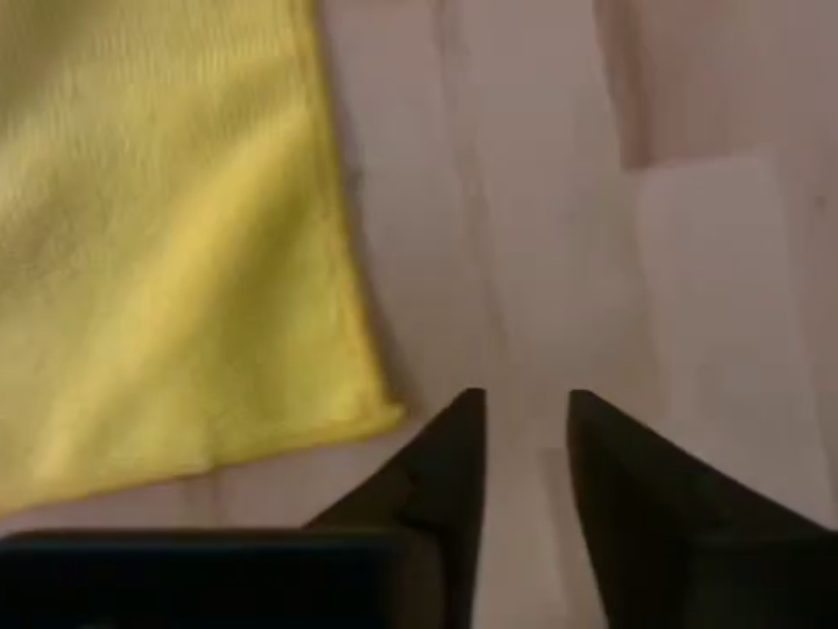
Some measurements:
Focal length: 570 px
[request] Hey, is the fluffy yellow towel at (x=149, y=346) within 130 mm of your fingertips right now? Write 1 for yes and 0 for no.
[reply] 1
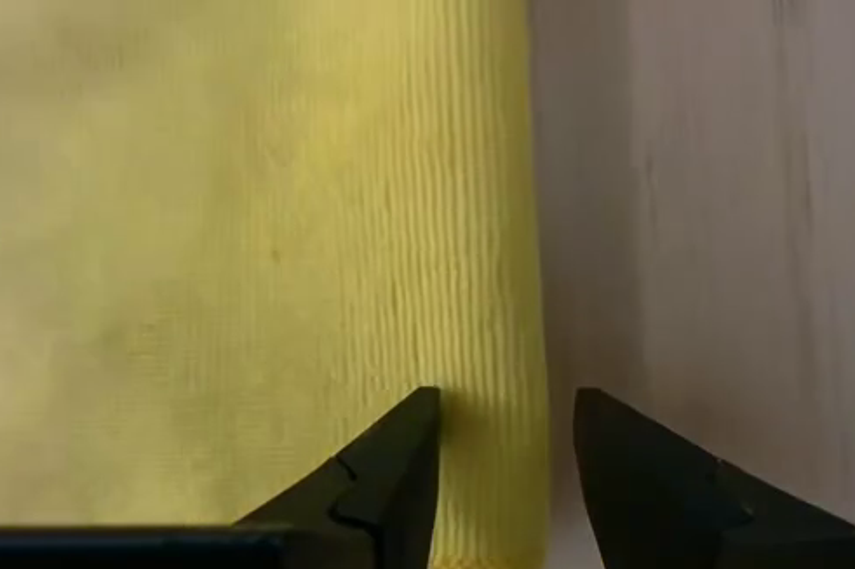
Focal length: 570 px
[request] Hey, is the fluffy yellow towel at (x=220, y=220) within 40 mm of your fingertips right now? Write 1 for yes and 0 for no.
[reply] 0
